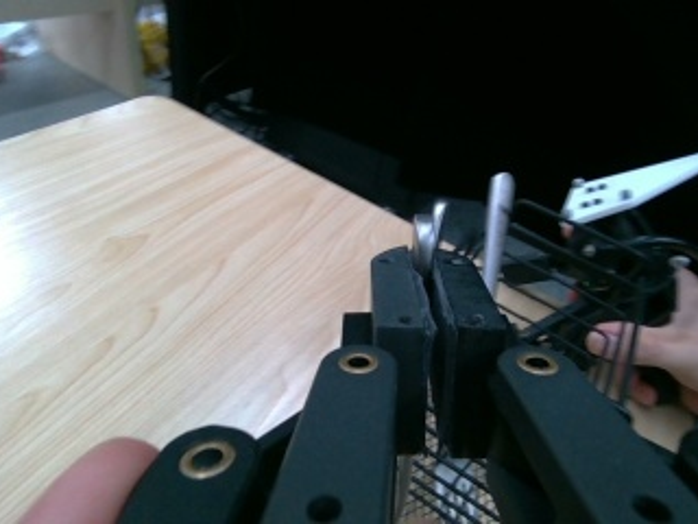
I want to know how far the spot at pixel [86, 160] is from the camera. 43.6 cm.
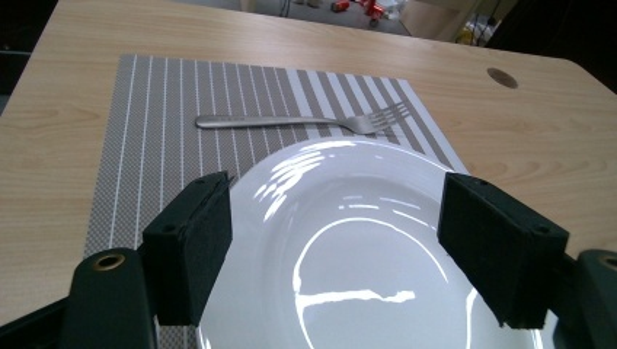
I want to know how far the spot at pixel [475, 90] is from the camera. 40.9 cm.
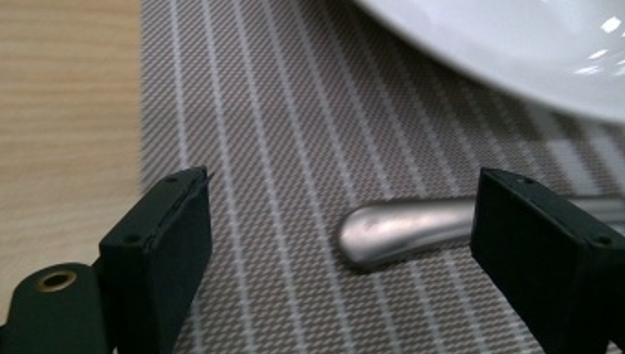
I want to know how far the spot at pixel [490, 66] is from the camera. 12.4 cm.
